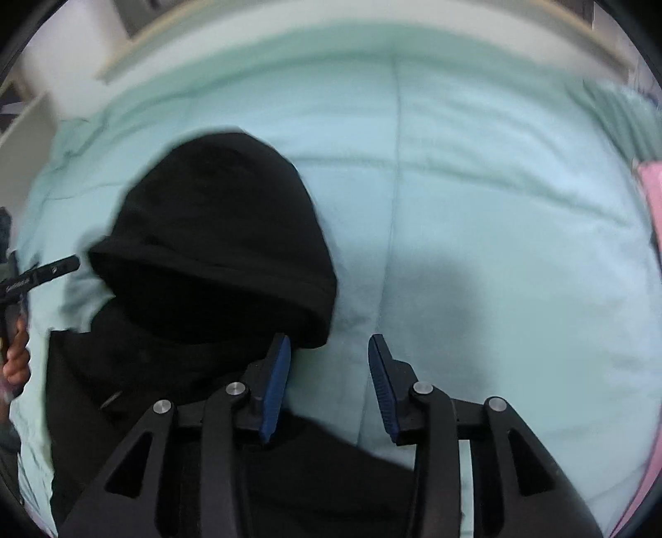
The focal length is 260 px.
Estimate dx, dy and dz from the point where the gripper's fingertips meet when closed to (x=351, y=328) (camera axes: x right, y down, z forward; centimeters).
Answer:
(1.4, 0.3, 5.5)

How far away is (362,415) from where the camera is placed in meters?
0.159

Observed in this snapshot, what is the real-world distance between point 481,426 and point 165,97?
68.3 cm

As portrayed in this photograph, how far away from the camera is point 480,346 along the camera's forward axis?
16.1 cm

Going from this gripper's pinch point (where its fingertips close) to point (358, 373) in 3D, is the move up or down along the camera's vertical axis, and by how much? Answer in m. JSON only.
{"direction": "down", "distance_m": 0.033}

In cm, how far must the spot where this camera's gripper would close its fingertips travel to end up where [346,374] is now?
5.5

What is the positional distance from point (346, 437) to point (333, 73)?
45.8 centimetres

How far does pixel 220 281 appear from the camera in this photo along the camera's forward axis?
132 mm

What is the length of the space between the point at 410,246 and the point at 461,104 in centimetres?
23.9

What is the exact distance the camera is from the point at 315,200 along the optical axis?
0.234 metres

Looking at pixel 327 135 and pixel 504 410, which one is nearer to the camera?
pixel 504 410

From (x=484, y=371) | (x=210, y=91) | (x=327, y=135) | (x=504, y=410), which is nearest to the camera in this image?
(x=504, y=410)

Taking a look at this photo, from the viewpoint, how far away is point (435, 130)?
9.74 inches

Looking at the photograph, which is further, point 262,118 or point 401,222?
point 262,118

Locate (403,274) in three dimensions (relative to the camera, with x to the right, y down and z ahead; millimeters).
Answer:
(56, 0, 195)

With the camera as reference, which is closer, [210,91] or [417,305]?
[417,305]

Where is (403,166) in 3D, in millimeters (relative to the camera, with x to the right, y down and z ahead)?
(74, -111, 237)

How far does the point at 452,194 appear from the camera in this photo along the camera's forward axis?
214 millimetres

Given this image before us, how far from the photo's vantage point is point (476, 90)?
0.828 feet

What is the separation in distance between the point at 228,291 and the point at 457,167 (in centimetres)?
24.1

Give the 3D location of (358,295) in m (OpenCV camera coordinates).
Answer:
(0.021, 0.015, 0.193)

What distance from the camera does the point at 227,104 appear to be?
0.335 metres

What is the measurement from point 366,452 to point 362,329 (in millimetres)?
92

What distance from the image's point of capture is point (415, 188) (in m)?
0.224

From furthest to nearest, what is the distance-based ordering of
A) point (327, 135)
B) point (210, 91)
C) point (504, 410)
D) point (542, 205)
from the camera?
point (210, 91)
point (327, 135)
point (542, 205)
point (504, 410)

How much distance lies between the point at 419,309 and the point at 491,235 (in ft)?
0.319

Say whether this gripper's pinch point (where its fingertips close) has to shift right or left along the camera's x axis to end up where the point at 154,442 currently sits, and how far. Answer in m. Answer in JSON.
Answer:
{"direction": "left", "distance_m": 0.052}
